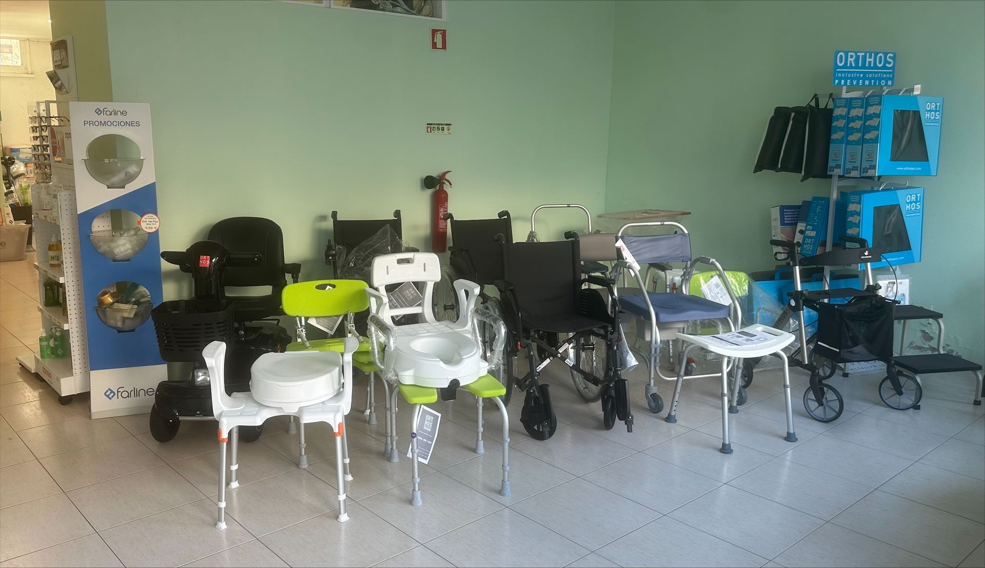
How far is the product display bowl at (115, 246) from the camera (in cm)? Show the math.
Edges: (90, 242), (148, 237)
True size ≈ 32.7 cm
Size in the image = √((148 - 90)² + (242 - 237)²) = 58 px
Focal length ≈ 720 px
Distance from the camera = focal length · true size / size in the image = 720 · 32.7 / 58 = 405.9 cm
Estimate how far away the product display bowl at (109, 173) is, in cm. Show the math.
Edges: (85, 165), (143, 165)
True size ≈ 33.1 cm
Size in the image = 143 - 85 = 58 px
Distance from the camera = focal length · true size / size in the image = 720 · 33.1 / 58 = 410.9 cm
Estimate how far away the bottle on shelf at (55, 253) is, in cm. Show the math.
Edges: (54, 236), (55, 267)
True size ≈ 19.6 cm
Size in the image = √((55 - 54)² + (267 - 236)²) = 31 px
Distance from the camera = focal length · true size / size in the image = 720 · 19.6 / 31 = 455.2 cm
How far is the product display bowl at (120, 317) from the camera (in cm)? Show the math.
Edges: (94, 309), (153, 307)
True size ≈ 33.3 cm
Size in the image = √((153 - 94)² + (309 - 307)²) = 59 px
Distance from the camera = focal length · true size / size in the image = 720 · 33.3 / 59 = 406.4 cm
